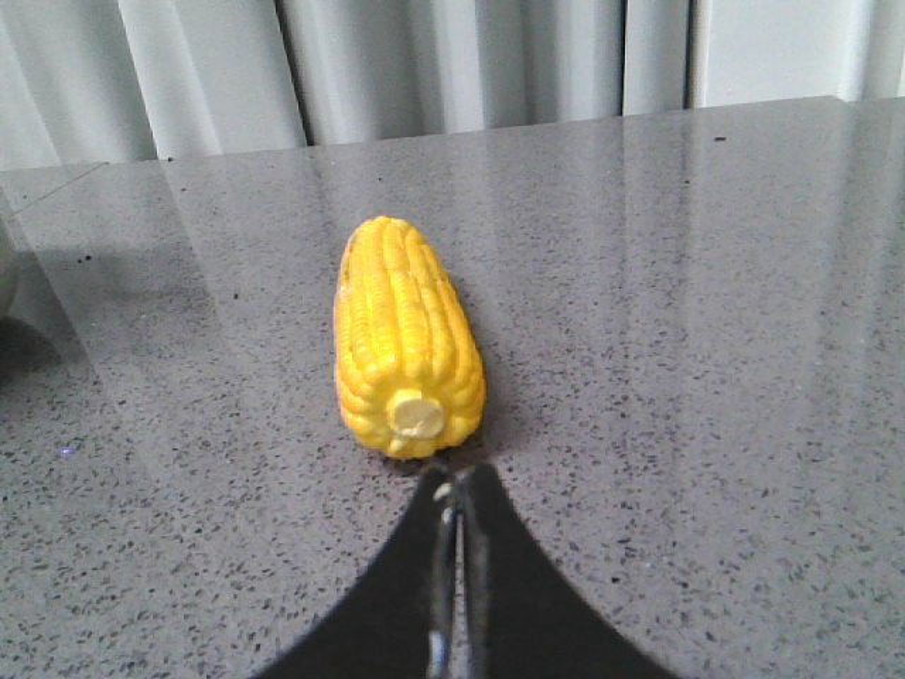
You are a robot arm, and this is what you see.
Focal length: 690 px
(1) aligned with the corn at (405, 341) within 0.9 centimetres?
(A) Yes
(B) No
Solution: (B)
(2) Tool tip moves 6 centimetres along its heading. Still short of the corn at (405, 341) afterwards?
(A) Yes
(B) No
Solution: (A)
